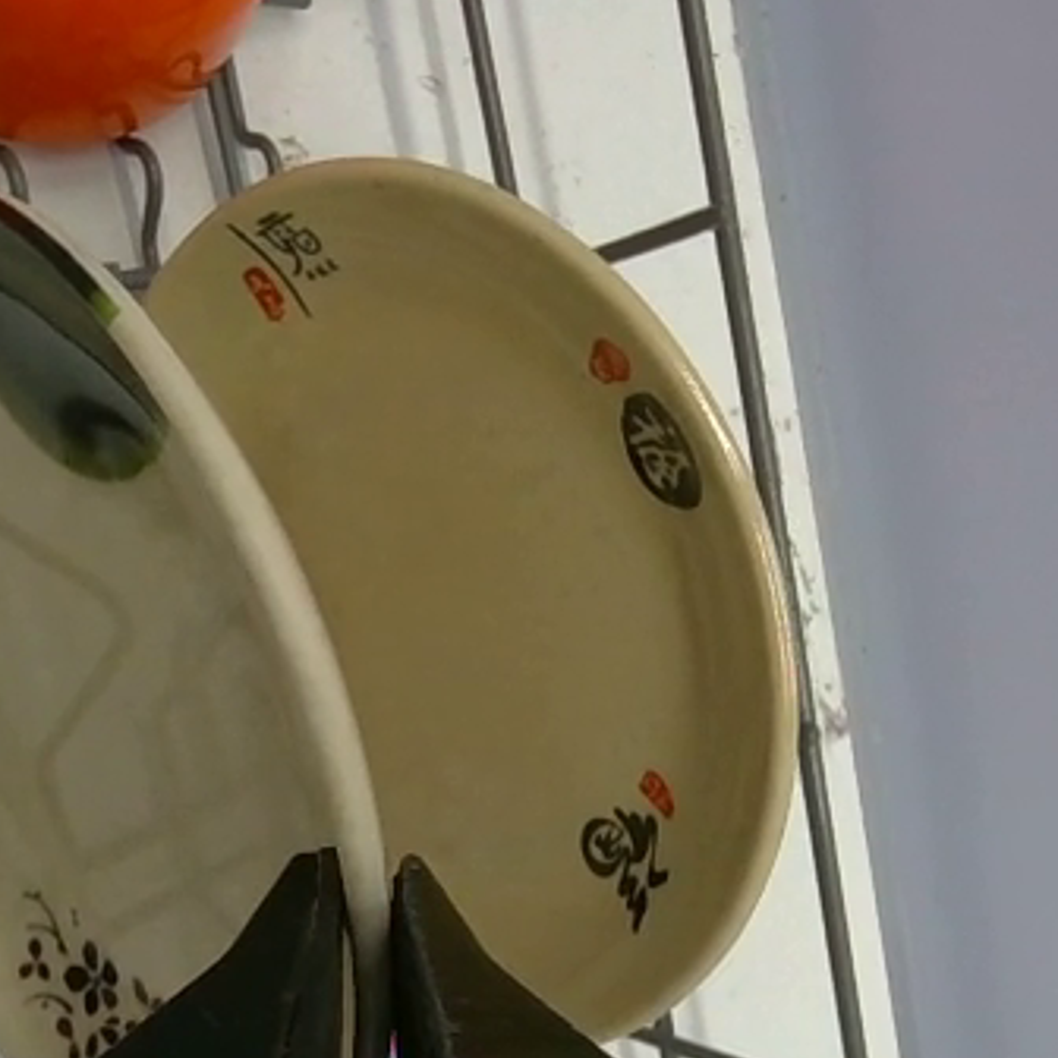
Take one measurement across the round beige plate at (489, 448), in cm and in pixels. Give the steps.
True span: about 13.1 cm
Opposite edges: (348, 162), (706, 971)
Apparent span = sqrt((706 - 348)^2 + (971 - 162)^2) = 885 px
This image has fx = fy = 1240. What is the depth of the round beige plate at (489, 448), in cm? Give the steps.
Depth = focal length * true span / apparent span = 1240 * 13.1 / 885 = 18.4 cm
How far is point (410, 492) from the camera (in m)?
0.209
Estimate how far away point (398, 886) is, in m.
0.131
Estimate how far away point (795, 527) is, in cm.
38.2
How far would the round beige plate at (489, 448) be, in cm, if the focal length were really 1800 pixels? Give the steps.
Depth = focal length * true span / apparent span = 1800 * 13.1 / 885 = 26.6 cm
